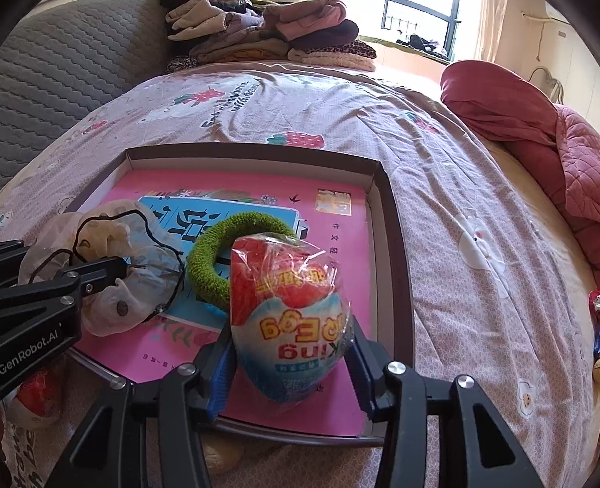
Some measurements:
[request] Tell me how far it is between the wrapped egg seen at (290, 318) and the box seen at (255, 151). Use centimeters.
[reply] 19.2
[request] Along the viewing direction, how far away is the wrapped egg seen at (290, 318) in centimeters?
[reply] 8.5
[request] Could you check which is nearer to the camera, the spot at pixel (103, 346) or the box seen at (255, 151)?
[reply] spot at pixel (103, 346)
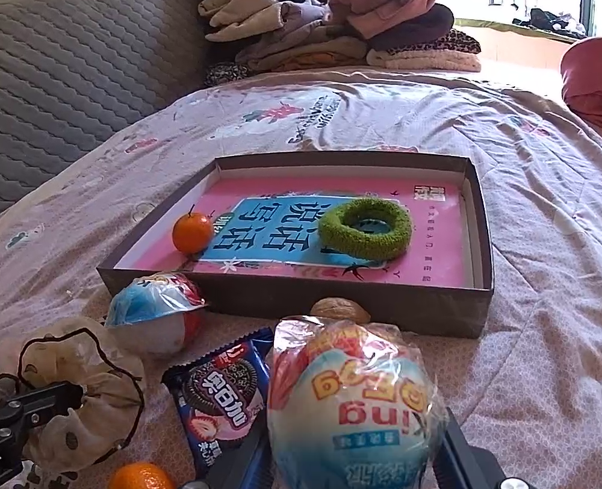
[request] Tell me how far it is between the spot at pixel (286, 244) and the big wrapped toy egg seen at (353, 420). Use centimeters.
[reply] 23.2
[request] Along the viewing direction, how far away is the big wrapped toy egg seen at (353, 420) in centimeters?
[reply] 8.1
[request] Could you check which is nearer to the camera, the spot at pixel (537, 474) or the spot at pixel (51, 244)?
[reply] spot at pixel (537, 474)
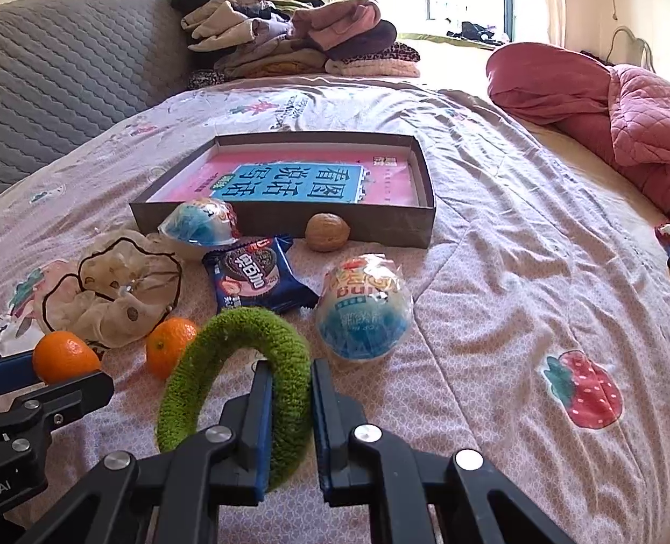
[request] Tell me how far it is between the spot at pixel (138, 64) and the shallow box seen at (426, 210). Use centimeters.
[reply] 123.4
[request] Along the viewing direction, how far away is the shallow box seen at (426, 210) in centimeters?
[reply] 26.0
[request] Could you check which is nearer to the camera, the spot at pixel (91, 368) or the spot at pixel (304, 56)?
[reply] spot at pixel (91, 368)
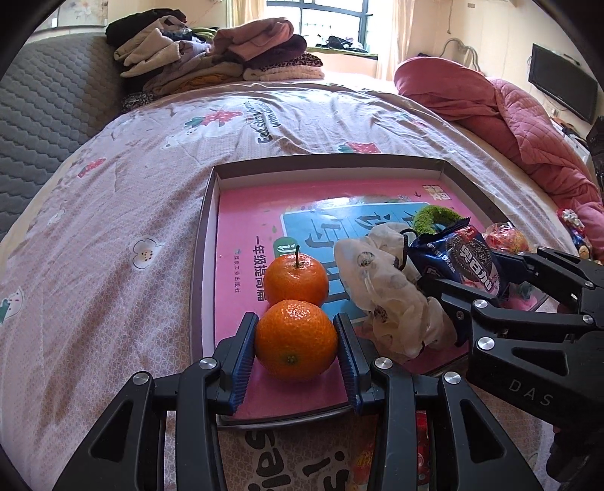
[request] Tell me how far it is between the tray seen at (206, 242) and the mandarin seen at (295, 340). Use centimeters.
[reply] 10.6
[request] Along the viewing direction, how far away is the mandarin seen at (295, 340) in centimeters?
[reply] 9.5
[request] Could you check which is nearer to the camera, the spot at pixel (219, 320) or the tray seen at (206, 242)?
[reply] spot at pixel (219, 320)
